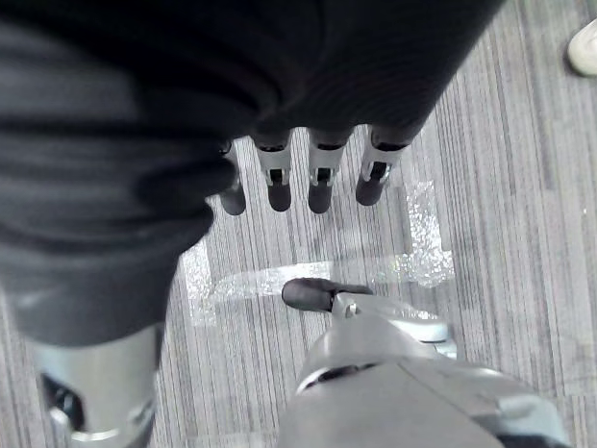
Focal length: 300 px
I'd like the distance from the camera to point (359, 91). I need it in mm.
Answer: approx. 86mm
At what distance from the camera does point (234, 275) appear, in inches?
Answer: approx. 25in
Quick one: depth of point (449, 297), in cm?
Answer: approx. 59cm
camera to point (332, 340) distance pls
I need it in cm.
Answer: approx. 22cm
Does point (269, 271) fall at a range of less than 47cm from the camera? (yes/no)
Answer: no
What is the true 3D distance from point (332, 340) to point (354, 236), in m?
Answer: approx. 0.40m
